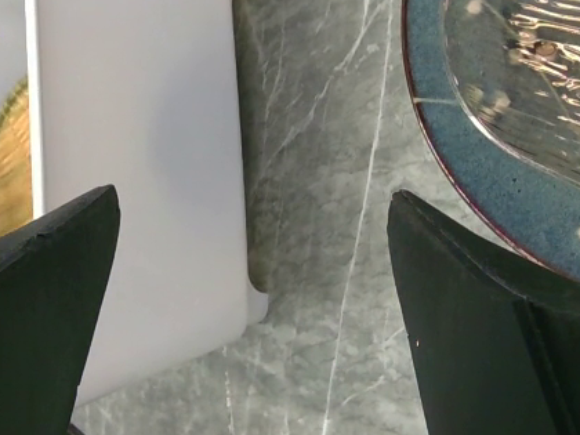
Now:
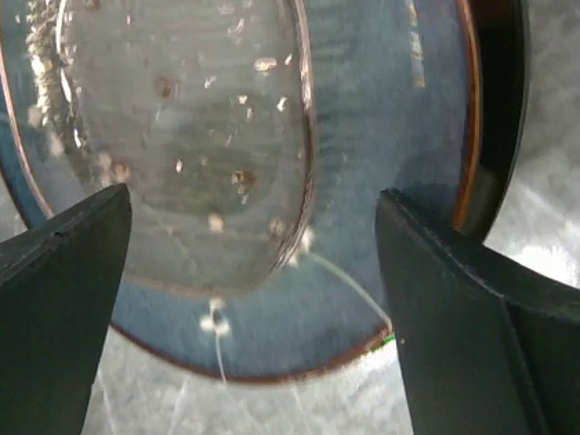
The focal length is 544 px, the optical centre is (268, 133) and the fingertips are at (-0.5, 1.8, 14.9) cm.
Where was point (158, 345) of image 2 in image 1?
[513, 232]
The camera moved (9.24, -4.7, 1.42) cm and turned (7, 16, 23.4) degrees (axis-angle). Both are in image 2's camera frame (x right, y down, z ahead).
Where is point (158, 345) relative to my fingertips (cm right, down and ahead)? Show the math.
Match in image 1: (513, 232)
Lens distortion: small
Without the rotation = (513, 232) rotated by (-7, -16, -23.4) degrees = (383, 219)
Parallax in x = 383 - 158 = 225 px
Pixels from centre = 383 - 268 = 115 px
Depth = (focal length × move right - pixels from centre × move ahead) / parallax = (544 × 9.24 - 115 × 1.42) / 225 = (5026.56 - 163.3) / 225 = 4863.26 / 225 = 21.6 cm
Right of the camera = (x - centre x) × depth / focal length = (158 - 268) × 21.6 / 544 = -4.4 cm
Down from the camera = (y - centre y) × depth / focal length = (345 - 133) × 21.6 / 544 = 8.4 cm
From the fingertips = (right, down, depth) - fingertips = (-4.4, 8.4, 21.6) - (-0.5, 1.8, 14.9) = (-3.9, 6.6, 6.7) cm
If I closed now, would that point be between the fingertips? no
